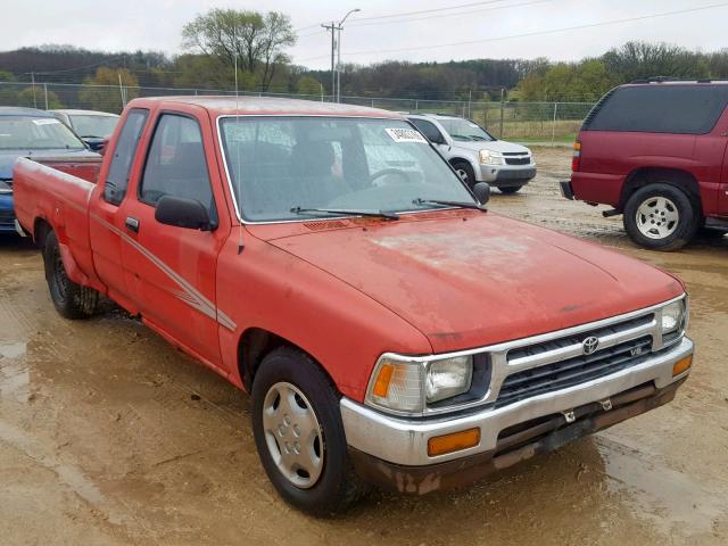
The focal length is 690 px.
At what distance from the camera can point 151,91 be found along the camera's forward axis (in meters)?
26.0

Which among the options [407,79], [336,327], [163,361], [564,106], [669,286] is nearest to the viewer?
[336,327]

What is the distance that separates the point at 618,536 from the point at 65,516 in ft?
7.89

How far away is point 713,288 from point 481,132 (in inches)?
369

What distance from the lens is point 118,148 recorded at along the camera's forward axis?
15.1 feet

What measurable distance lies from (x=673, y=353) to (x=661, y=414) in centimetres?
116

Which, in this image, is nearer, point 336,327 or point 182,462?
point 336,327

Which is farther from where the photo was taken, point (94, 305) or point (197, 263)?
point (94, 305)

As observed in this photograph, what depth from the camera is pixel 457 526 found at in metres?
3.00

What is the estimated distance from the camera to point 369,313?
2559 mm

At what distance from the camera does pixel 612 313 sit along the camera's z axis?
112 inches

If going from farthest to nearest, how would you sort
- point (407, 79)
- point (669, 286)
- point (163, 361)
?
point (407, 79) > point (163, 361) > point (669, 286)

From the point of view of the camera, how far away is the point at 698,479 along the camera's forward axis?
3430 millimetres

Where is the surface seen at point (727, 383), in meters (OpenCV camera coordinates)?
(2.43, 0.74, 4.59)

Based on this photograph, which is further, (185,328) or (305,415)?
(185,328)

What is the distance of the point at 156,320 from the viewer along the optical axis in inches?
163

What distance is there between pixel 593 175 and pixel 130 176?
6.67 metres

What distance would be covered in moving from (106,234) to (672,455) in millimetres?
3633

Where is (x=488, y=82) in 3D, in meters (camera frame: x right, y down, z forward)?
(9.49, -14.52, 52.34)

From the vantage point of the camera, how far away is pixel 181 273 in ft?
11.9

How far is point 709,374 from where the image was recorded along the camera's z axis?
473 centimetres

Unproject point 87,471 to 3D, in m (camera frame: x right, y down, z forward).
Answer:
(-1.37, 0.98, 3.39)

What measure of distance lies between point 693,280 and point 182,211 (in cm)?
590
